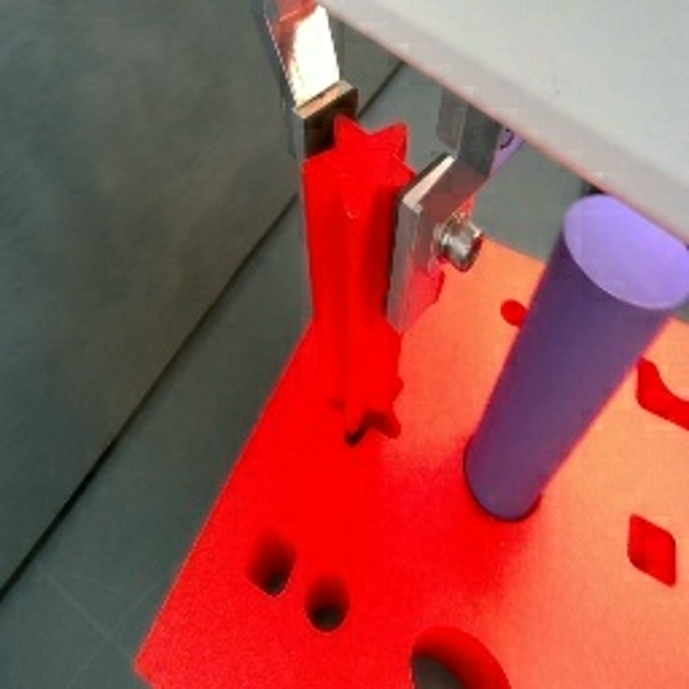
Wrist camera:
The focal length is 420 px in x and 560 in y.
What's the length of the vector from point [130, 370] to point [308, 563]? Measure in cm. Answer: 14.9 cm
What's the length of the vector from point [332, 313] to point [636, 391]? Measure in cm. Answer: 18.3 cm
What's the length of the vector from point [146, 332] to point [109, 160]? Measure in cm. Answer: 8.0 cm
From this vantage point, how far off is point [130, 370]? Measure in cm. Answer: 25.0 cm
